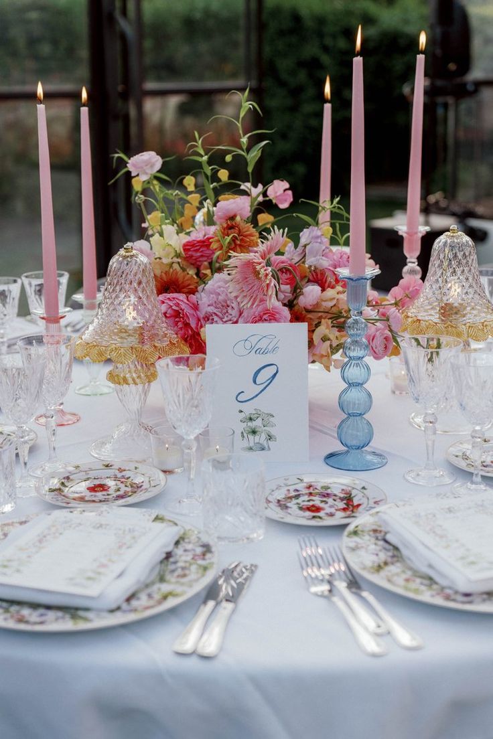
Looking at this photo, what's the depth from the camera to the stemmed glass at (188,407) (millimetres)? The camera is 1468 millimetres from the stemmed glass at (188,407).
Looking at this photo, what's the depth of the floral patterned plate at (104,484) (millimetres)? The camera is 1559 millimetres from the floral patterned plate at (104,484).
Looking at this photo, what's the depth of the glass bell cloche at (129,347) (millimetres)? The camera is 1662 millimetres from the glass bell cloche at (129,347).
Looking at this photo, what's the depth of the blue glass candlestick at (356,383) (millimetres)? The camera is 1637 millimetres from the blue glass candlestick at (356,383).
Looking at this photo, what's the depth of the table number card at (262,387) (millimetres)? The camera is 1631 millimetres from the table number card at (262,387).
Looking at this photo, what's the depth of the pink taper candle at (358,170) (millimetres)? The camera is 1571 millimetres from the pink taper candle at (358,170).
